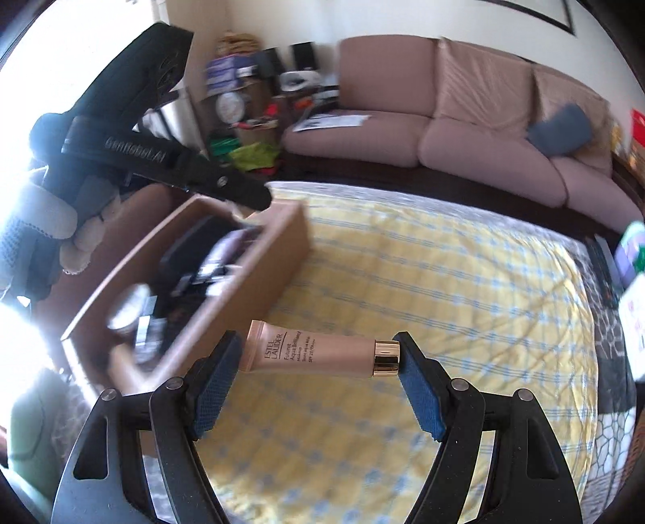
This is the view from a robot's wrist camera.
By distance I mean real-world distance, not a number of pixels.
Compute the norm of the vector from the point at (x=394, y=415) to the point at (x=279, y=348).
Answer: Estimated: 17.2 cm.
For this image, determine the depth of the point at (x=235, y=356).
Answer: Roughly 10.0 cm.
Find the distance between the point at (x=394, y=415) and the camera.
Answer: I'd estimate 20.2 cm.
Has the point at (x=279, y=348) got more than 6 cm of space between it and the camera? True or false?
Answer: True.
Tell me the distance from the viewpoint to the point at (x=419, y=407).
Answer: Roughly 7.3 cm from the viewpoint.
How far does the camera sit from the point at (x=384, y=101)?
Answer: Roughly 113.0 cm from the viewpoint.
Please identify which of the point at (x=462, y=89) and the point at (x=458, y=223) is nearest the camera.
Answer: Should be the point at (x=458, y=223).
If you stretched a string from the point at (x=384, y=101) straight to the point at (x=235, y=356), how long would it be?
Answer: Roughly 147.6 cm.
